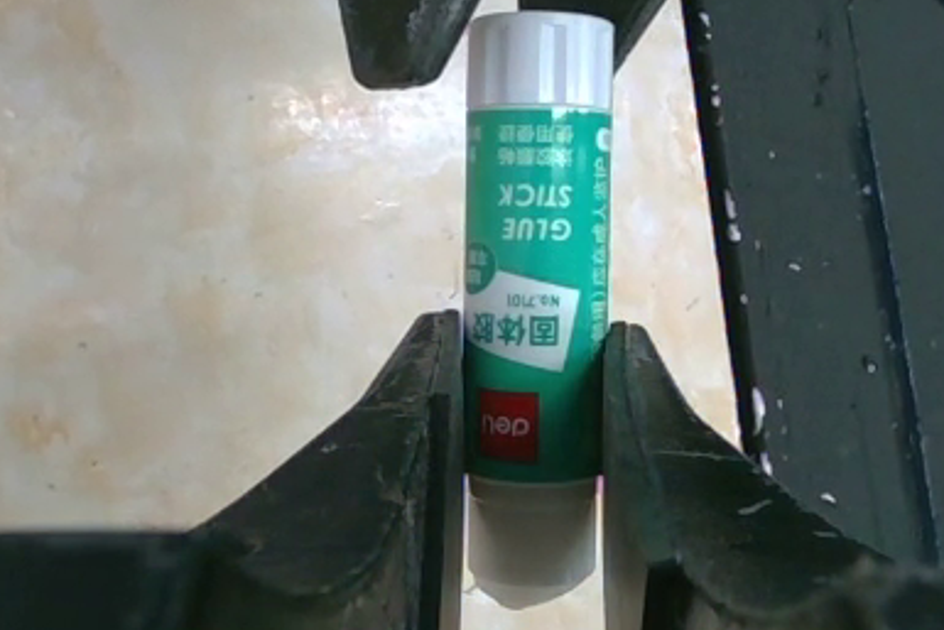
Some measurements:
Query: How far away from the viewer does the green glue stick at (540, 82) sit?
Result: 13.3 cm
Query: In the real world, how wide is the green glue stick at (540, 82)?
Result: 1.8 cm
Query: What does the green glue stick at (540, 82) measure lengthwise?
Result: 7.5 cm
